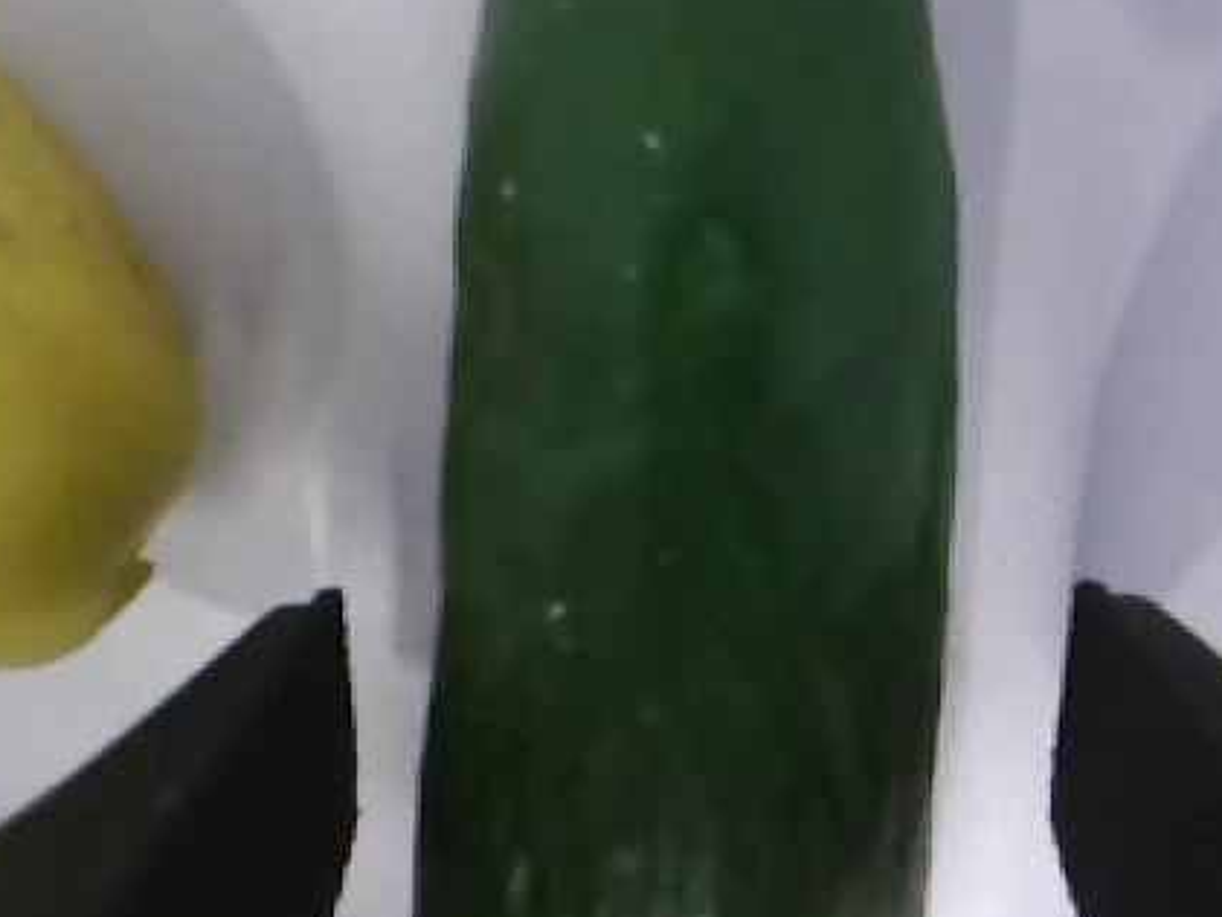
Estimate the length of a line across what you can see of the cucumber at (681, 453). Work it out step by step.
Actual size ≈ 3.9 cm
Edges: (449, 438), (953, 471)
Size in pixels = √((953 - 449)² + (471 - 438)²) = 505 px
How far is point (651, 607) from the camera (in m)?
0.099
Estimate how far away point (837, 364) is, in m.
0.100
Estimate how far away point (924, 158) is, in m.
0.105
